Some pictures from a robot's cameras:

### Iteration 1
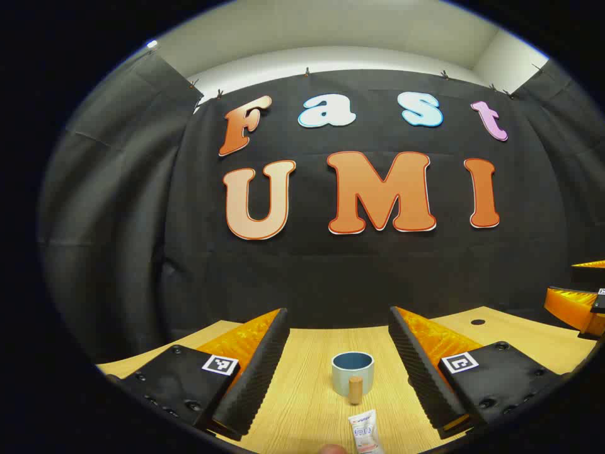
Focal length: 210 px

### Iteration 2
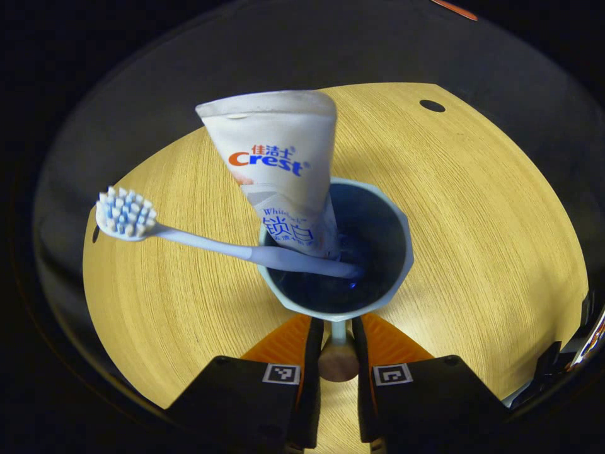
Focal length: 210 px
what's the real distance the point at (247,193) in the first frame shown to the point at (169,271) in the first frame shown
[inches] 21.9 inches.
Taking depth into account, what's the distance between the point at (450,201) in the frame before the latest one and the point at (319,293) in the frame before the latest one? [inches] 23.5 inches.
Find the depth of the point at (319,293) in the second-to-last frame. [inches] 25.5 inches.
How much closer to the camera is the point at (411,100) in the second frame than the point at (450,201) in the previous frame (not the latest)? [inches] 11.4 inches.
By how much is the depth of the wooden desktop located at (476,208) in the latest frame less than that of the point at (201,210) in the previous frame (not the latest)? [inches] 22.6 inches.
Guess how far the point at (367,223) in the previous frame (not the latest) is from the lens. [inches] 24.8 inches.
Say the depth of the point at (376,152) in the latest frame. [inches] 9.4 inches.
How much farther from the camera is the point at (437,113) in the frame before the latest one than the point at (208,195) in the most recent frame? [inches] 12.8 inches.
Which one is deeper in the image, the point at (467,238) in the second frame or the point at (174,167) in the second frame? The point at (174,167) in the second frame.
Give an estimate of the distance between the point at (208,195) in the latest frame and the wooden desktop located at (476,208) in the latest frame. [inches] 14.2 inches.
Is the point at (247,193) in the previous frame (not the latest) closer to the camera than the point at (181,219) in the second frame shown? Nope.
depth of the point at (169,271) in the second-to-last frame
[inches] 30.1 inches.
